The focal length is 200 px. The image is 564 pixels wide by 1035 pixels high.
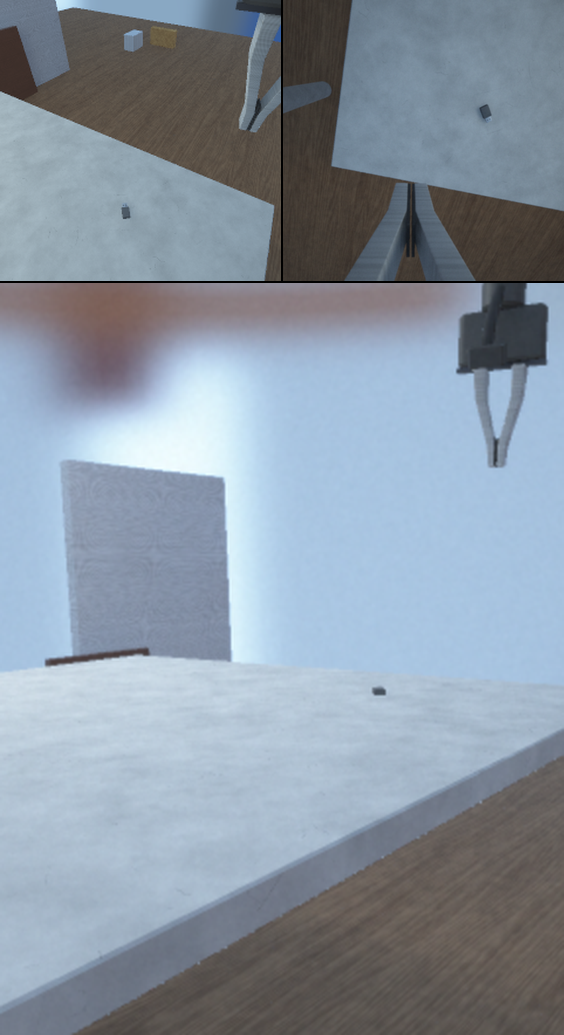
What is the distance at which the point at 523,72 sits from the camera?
1.331ft

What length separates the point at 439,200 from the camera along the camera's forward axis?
1.435 m

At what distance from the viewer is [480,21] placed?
1.202 ft

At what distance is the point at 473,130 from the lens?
0.438m

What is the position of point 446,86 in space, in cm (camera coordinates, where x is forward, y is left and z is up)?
(40.0, -4.6, 10.8)

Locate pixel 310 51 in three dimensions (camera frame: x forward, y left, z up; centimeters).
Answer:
(102.7, 61.1, 47.9)

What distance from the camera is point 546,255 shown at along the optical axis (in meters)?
1.733

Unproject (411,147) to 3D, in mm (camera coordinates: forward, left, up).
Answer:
(438, 29, -16)

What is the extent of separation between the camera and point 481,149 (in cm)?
45.7

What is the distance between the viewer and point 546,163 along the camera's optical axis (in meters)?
0.486

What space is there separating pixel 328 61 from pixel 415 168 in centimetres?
92.4

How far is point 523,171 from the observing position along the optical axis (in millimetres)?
488

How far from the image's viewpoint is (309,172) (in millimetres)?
1265
